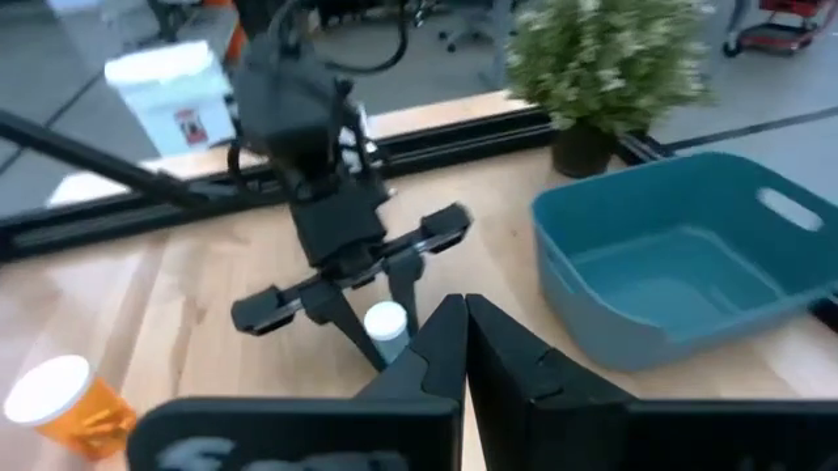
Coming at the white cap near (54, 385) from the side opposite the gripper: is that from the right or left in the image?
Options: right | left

left

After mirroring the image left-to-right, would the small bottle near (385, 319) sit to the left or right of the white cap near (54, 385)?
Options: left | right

left

